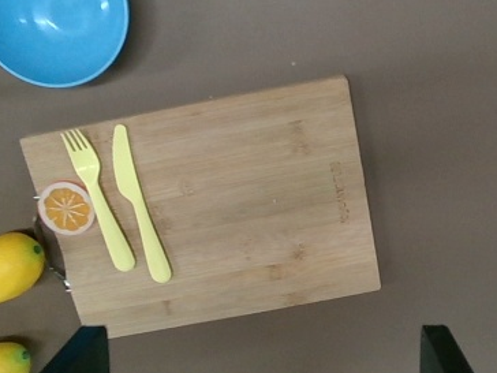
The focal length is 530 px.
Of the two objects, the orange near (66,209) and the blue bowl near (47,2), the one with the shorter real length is the orange.
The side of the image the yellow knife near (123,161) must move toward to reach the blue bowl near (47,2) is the left.
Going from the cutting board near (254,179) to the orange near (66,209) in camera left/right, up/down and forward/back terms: 193 millimetres to the left, 31 millimetres down and 2 millimetres back.
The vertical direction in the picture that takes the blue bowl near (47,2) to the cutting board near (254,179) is down.
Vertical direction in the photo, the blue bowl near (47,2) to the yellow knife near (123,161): down.
